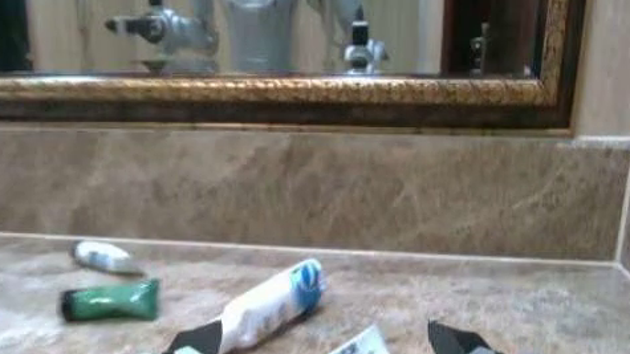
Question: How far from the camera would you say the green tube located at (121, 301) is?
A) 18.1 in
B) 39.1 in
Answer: A) 18.1 in

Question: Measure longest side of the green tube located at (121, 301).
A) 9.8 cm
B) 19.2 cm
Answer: A) 9.8 cm

